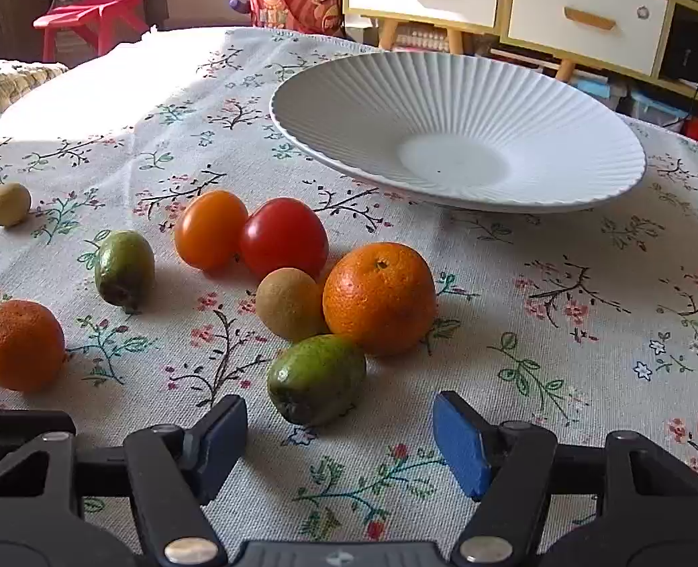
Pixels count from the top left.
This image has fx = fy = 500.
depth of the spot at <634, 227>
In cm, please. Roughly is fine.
The camera is 26 cm from the spot at <634, 227>.
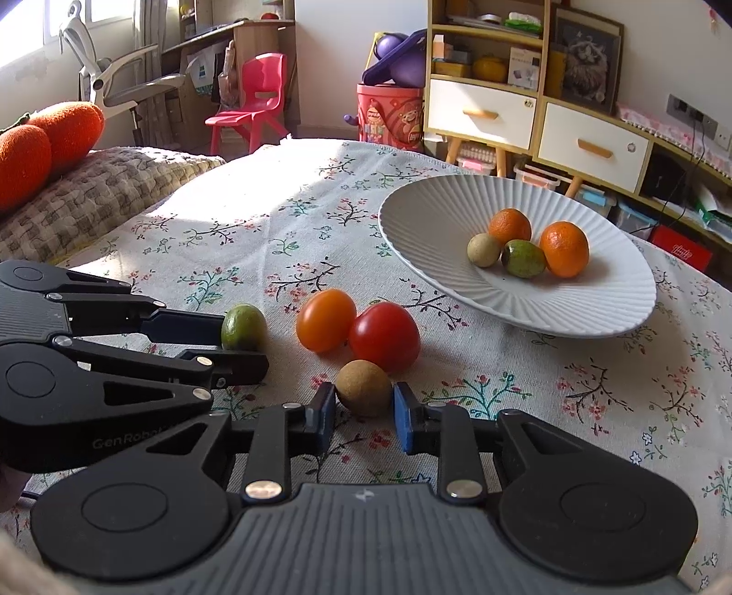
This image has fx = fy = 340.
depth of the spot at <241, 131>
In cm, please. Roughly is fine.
The camera is 132 cm from the spot at <241, 131>.
